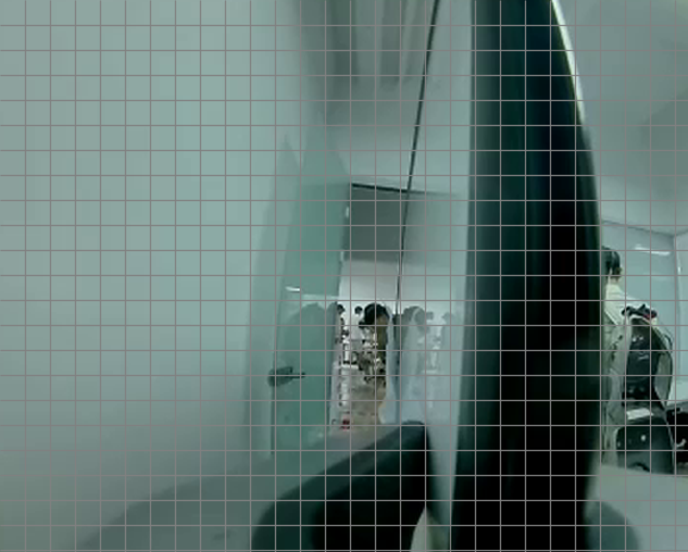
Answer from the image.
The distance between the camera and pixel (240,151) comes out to 1.2 m.
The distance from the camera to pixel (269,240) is 1.5 m.
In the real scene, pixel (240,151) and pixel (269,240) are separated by 0.5 m, point to point.
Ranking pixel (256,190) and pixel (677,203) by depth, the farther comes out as pixel (677,203).
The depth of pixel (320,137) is 2.0 m.
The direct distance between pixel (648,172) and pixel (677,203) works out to 0.5 m.
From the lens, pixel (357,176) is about 2.1 m away.
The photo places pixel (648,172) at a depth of 1.8 m.
